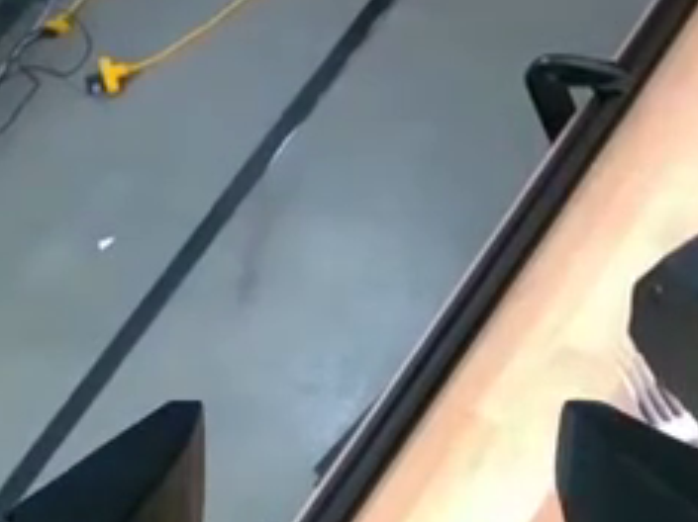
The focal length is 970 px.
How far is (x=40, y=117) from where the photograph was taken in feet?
9.582

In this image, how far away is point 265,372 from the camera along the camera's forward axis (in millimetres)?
1933

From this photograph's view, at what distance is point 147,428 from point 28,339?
2.370 meters

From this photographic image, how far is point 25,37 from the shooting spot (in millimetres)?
3297

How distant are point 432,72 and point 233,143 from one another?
53.1 centimetres

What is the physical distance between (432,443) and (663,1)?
379 millimetres

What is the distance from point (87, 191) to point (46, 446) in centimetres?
78.4

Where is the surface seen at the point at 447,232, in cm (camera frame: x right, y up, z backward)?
(18.9, 5.5, -194.6)

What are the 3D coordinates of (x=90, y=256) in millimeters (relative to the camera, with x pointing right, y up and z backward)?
(-663, 11, -2412)

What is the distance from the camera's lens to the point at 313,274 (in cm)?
203.4

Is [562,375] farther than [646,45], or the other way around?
[646,45]

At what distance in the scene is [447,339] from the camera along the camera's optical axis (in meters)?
0.654

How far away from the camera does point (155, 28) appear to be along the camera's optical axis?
2.929 meters

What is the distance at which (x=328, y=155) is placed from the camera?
223.7 cm

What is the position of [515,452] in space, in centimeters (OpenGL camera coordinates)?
(10.0, -11.8, -59.8)

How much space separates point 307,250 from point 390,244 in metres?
0.201

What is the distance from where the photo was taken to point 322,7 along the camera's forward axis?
8.538 feet

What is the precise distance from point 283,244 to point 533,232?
1469mm

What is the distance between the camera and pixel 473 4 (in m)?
2.331
